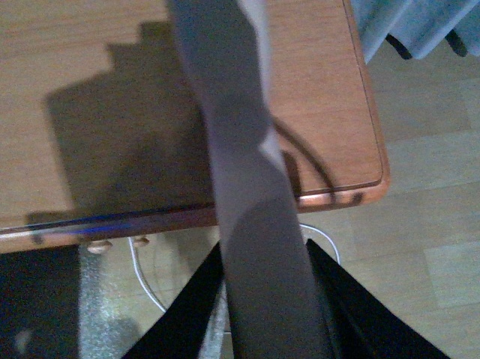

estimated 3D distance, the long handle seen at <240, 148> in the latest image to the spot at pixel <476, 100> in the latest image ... 85.1 cm.
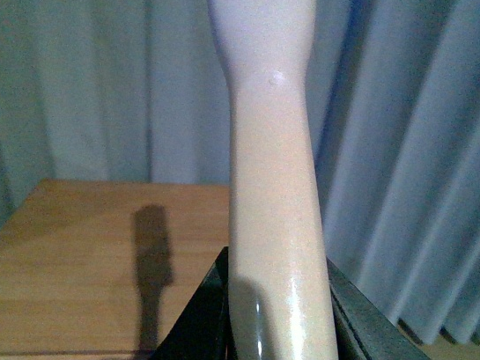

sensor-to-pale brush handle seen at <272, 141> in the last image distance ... 9.0 cm.
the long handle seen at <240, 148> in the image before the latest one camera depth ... 9.3 cm.
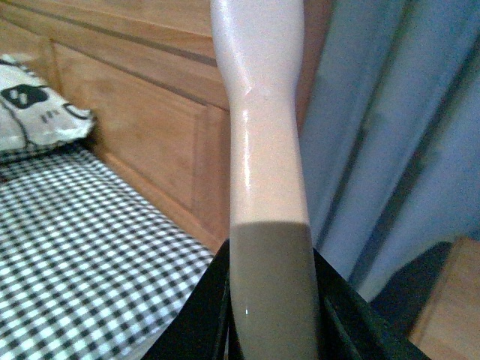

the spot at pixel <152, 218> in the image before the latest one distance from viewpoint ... 62.5 cm.
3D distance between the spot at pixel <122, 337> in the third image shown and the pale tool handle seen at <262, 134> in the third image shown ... 38.8 cm.
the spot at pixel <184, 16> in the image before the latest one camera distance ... 59.0 cm.
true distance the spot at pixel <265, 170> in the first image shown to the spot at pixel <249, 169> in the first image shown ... 0.5 cm.
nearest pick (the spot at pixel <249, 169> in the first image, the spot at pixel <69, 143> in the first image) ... The spot at pixel <249, 169> in the first image.
